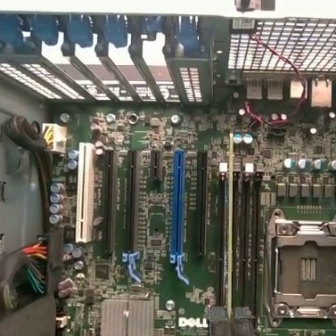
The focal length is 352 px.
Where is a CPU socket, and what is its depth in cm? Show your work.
Position in the image: (309, 267)
Edge pixels: (308, 317), (311, 221)
Apparent span = sqrt((311 - 308)^2 + (317 - 221)^2) = 96 px
Actual span ≈ 8.4 cm
Distance from the camera = focal length * actual span / apparent span = 352 * 8.4 / 96 = 30.8 cm
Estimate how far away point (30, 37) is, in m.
0.207
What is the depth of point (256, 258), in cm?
31.0
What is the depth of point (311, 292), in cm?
30.7
